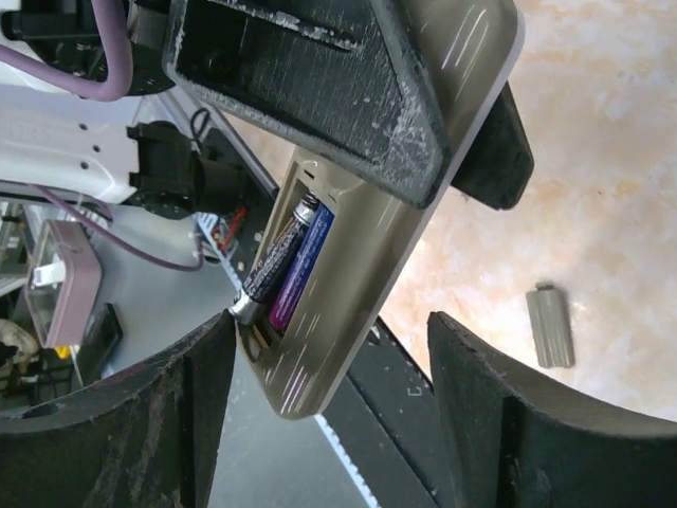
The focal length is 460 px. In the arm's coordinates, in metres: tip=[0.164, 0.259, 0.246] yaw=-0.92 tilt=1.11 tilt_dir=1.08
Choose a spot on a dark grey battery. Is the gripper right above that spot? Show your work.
Dark grey battery: pixel (260, 286)
Going straight down, the gripper lands at: (331, 320)
Offset right in the picture ≈ -0.010 m
Offset up in the picture ≈ 0.010 m
Picture right, in the arm's axes = (cos(yaw), sin(yaw)) = (cos(-0.92), sin(-0.92)) = (0.606, -0.796)
Picture up, in the arm's axes = (-sin(yaw), cos(yaw)) = (0.796, 0.606)
Move = offset right · picture right + offset up · picture up = -0.010 · (0.606, -0.796) + 0.010 · (0.796, 0.606) = (0.002, 0.014) m
New position = tip + move = (0.164, 0.259) + (0.002, 0.014) = (0.166, 0.273) m
Length of the move = √(0.002² + 0.014²) = 0.014 m
Lined up (within 0.02 m)? 0.014 < 0.02, so yes
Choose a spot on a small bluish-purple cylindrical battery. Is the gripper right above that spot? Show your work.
Small bluish-purple cylindrical battery: pixel (302, 269)
Going straight down, the gripper lands at: (331, 320)
Offset right in the picture ≈ 0.008 m (as if seen from straight overhead; perspective puts the point's pixel left of the landing spot)
Offset up in the picture ≈ 0.015 m
Picture right, in the arm's axes = (cos(yaw), sin(yaw)) = (cos(-0.92), sin(-0.92)) = (0.606, -0.796)
Picture up, in the arm's axes = (-sin(yaw), cos(yaw)) = (0.796, 0.606)
Move = offset right · picture right + offset up · picture up = 0.008 · (0.606, -0.796) + 0.015 · (0.796, 0.606) = (0.017, 0.003) m
New position = tip + move = (0.164, 0.259) + (0.017, 0.003) = (0.181, 0.262) m
Length of the move = √(0.017² + 0.003²) = 0.017 m
Lined up (within 0.02 m)? 0.017 < 0.02, so yes
